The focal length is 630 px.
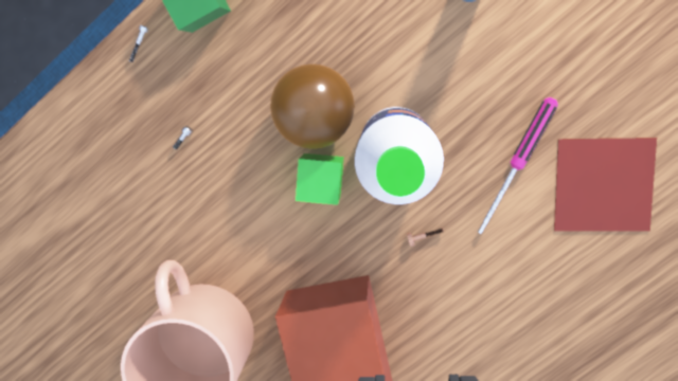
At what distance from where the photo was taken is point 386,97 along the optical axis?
0.53m

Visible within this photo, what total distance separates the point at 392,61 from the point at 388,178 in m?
0.17

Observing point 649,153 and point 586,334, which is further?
point 586,334

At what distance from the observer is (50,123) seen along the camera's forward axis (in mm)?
554

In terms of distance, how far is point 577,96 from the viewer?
0.52 metres

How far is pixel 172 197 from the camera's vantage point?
22.04 inches

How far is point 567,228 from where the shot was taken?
53.8cm

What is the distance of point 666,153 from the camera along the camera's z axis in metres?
0.52

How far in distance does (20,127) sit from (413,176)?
1.215ft

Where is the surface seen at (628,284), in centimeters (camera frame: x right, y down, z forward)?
(25.0, 8.1, 54.6)

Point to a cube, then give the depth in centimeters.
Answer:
[319,179], 51.2 centimeters

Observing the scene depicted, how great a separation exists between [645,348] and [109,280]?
483 millimetres

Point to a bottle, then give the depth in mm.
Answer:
(398, 157), 385 mm

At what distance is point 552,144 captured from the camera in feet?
1.73

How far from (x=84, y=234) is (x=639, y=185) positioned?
484mm

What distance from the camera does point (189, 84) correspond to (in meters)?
0.54

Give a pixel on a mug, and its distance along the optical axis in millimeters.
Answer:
[189, 343], 582 millimeters

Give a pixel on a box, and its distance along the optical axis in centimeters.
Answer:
(333, 332), 50.8 centimeters

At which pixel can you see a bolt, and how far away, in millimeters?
(422,236), 542 millimeters

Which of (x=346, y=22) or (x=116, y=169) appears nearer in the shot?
(x=346, y=22)

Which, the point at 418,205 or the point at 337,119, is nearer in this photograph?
the point at 337,119

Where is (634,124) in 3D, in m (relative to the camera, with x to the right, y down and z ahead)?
(0.242, -0.054, 0.520)

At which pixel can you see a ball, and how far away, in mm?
(311,106), 469 mm
